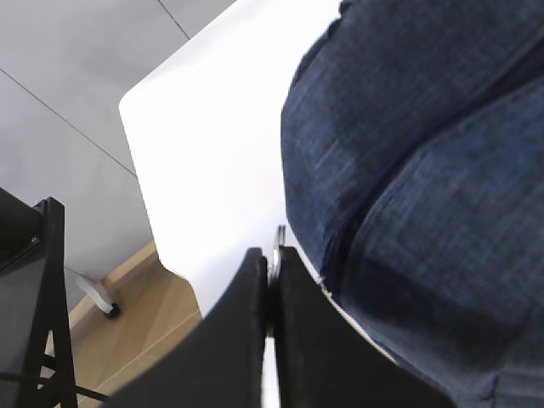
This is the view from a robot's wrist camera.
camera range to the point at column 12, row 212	51.8 centimeters
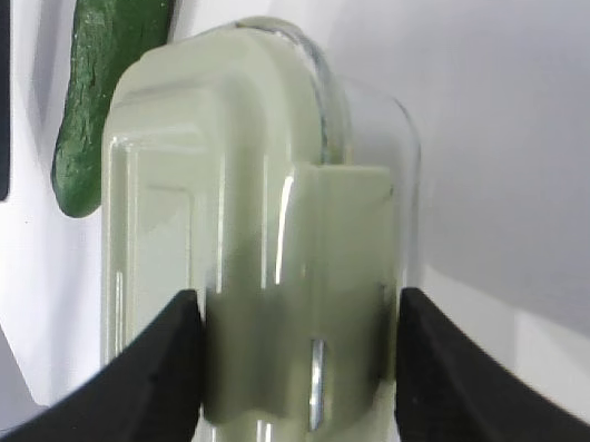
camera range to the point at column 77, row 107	28.4 centimeters
